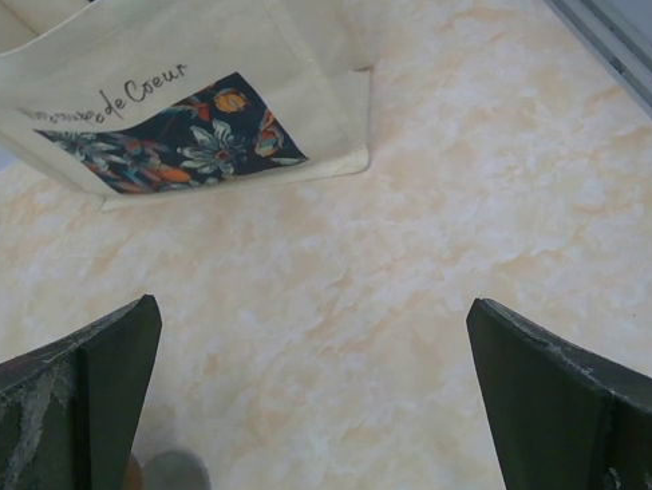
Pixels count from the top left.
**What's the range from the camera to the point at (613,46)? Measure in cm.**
Maybe 47.9 cm.

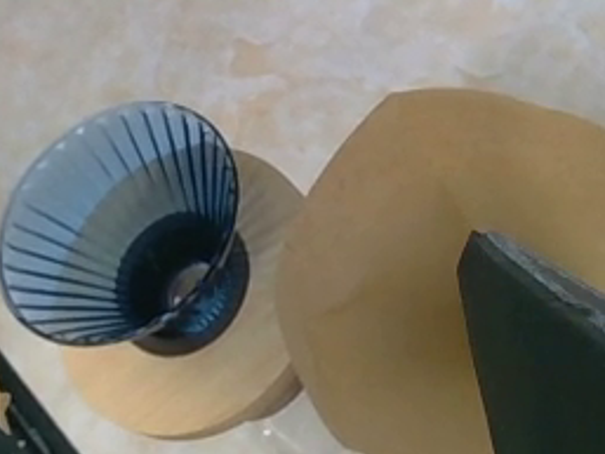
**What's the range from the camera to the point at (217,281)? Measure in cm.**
Maybe 33.6 cm.

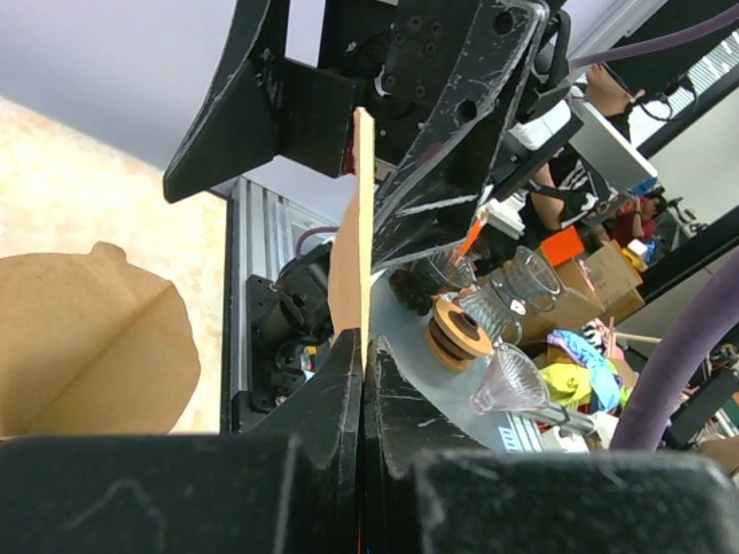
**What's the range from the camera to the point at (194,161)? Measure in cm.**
Maybe 22.4 cm.

